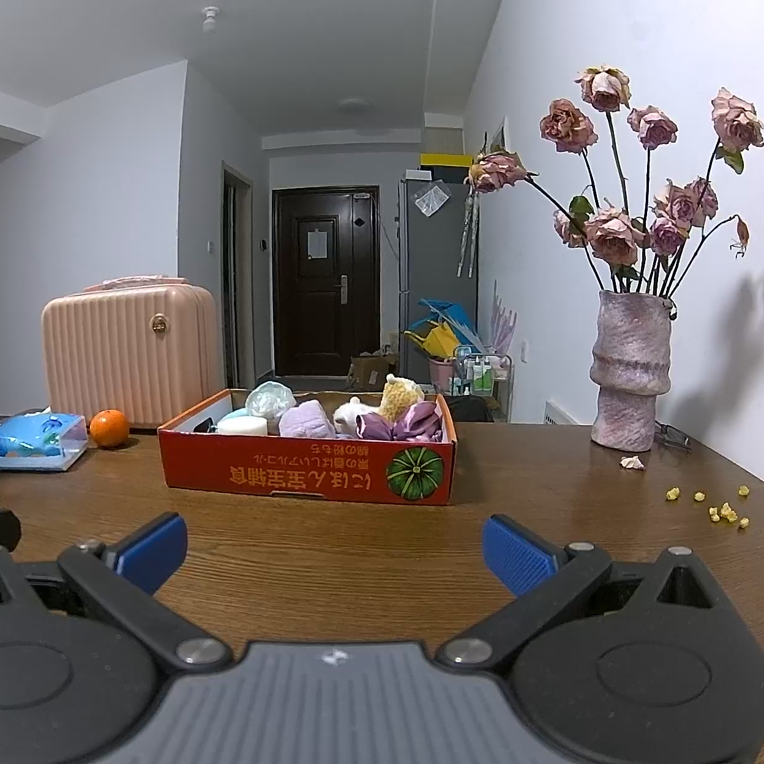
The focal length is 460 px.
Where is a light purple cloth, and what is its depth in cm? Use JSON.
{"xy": [307, 421], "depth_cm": 50.9}
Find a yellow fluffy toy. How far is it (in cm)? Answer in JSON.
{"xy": [401, 393], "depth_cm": 58.9}
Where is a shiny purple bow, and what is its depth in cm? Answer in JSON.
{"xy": [401, 424], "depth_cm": 55.5}
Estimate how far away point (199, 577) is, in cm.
34.3
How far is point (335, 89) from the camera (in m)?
3.135
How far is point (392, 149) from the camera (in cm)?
435.5
